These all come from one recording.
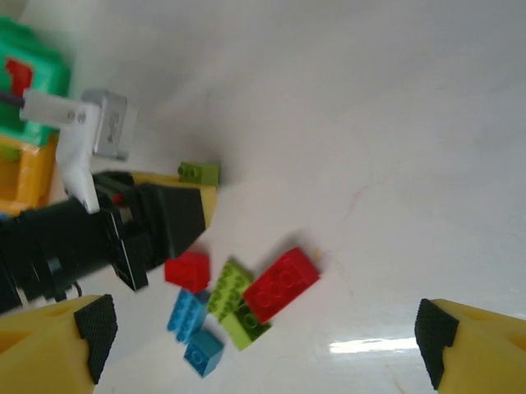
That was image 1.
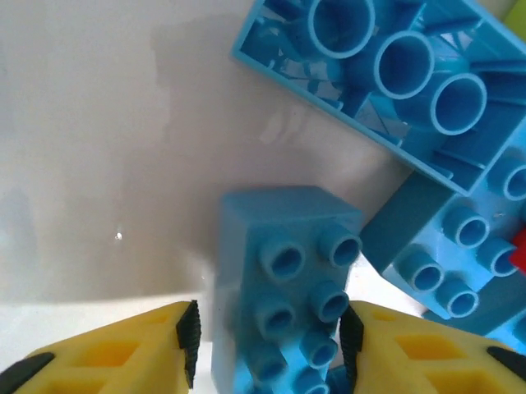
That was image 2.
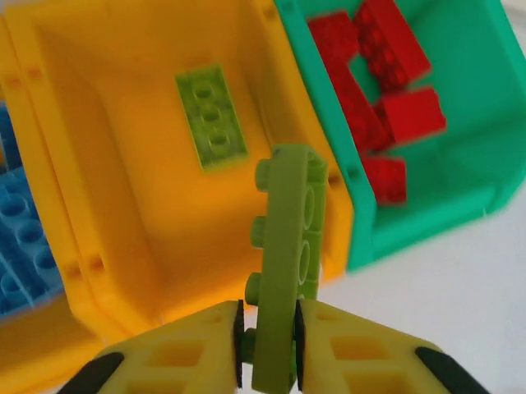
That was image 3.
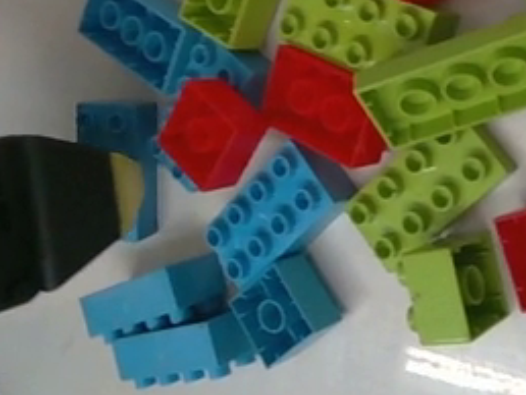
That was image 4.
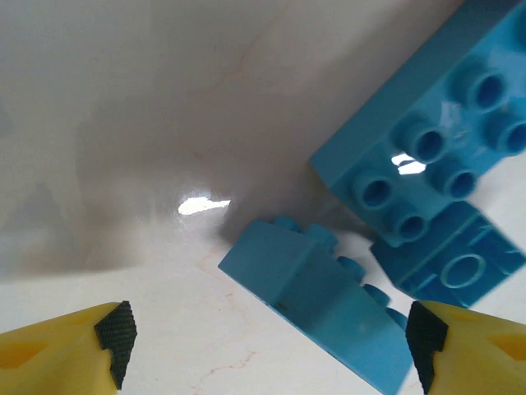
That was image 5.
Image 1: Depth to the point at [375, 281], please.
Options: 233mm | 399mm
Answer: 233mm
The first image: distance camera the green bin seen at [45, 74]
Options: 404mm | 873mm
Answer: 404mm
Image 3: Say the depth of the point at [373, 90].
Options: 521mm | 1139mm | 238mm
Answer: 238mm
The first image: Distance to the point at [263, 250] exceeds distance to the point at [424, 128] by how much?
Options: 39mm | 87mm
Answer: 87mm
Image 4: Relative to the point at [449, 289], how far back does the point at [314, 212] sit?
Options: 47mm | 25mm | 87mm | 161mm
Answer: 47mm
